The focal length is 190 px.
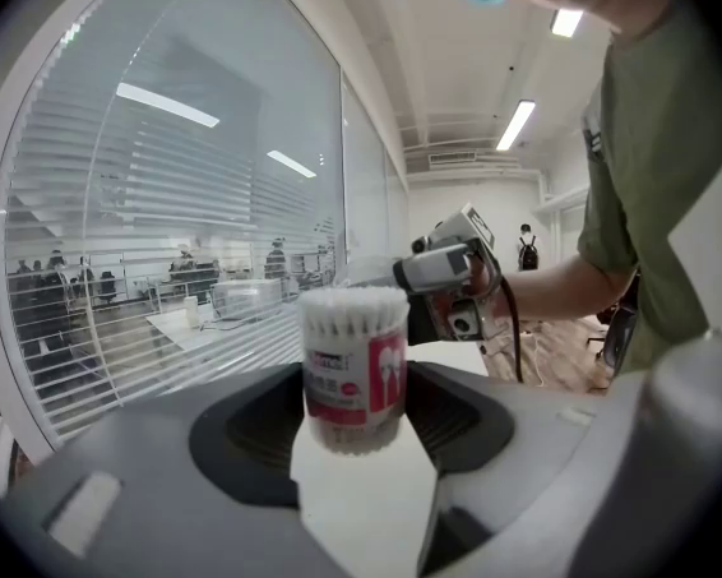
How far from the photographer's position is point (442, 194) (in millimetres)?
3947

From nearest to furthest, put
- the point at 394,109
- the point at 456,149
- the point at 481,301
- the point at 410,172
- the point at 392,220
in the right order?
the point at 481,301 → the point at 392,220 → the point at 394,109 → the point at 456,149 → the point at 410,172

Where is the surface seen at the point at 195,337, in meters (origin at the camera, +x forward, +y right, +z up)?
(0.311, -0.332, -0.106)

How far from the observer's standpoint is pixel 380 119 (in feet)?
5.157

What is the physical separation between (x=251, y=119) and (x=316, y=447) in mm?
804

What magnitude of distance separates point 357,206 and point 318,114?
1.757 ft

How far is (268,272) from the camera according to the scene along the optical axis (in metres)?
0.496

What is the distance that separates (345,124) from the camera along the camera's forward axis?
85.0 centimetres

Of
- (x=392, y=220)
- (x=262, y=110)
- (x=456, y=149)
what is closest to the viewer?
(x=262, y=110)

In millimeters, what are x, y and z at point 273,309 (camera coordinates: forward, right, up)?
(519, -249, -61)

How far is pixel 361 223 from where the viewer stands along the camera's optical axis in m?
1.132

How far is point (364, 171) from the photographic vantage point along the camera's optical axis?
1166 mm

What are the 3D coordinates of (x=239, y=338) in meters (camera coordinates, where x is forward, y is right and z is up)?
(0.412, -0.292, -0.126)

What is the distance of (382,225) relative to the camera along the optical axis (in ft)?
5.307

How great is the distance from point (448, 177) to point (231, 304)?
14.892 feet

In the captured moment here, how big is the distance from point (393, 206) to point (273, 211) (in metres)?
1.989

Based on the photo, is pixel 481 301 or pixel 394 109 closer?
pixel 481 301

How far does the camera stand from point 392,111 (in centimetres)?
234.1

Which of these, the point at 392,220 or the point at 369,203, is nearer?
the point at 369,203

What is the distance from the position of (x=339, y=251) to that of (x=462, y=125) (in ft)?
12.479

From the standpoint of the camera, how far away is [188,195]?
0.879 ft

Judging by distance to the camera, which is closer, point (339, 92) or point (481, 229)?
point (481, 229)

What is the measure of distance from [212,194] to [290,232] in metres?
0.266
